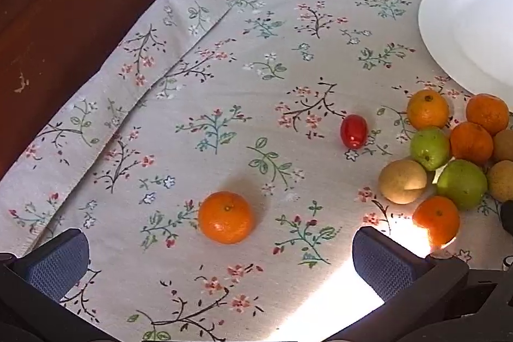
The way the tomato at [355, 132] must go, vertically in the frame, to land at the white plate at [510, 34] is up.
Moving the mandarin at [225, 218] over to the white plate at [510, 34] requires a horizontal shift in the frame to the right.
Vertical direction in the photo, the white plate at [510, 34] to the mandarin: down.
In this picture, the tomato at [355, 132] is positioned, with respect to the mandarin, to the right.
